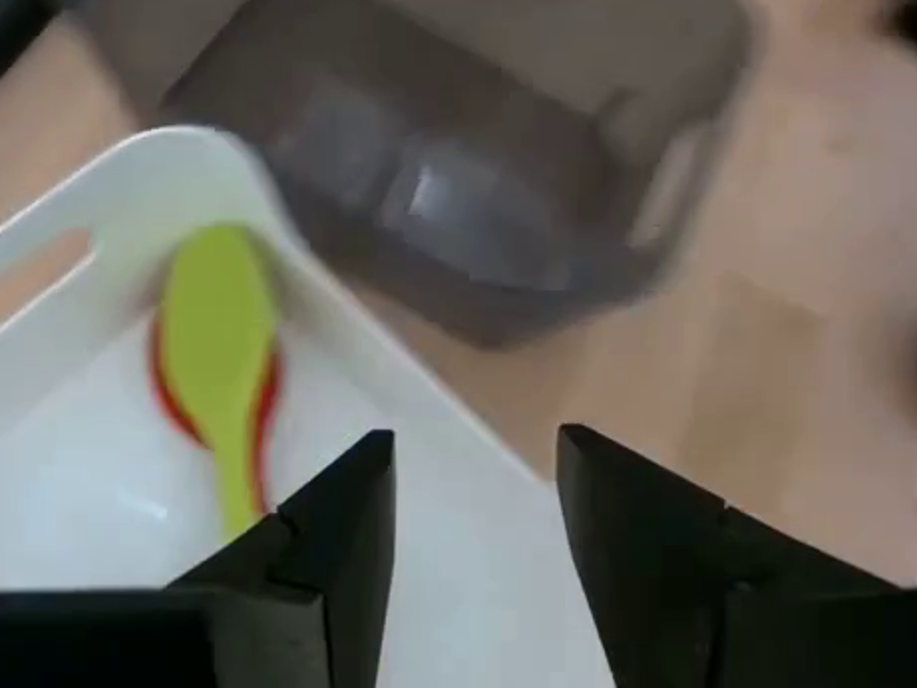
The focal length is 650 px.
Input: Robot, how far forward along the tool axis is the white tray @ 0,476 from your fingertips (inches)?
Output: 3.2 in.
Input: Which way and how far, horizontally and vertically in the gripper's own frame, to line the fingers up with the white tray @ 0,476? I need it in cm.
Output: 14.2 cm to the left / 5.6 cm down.
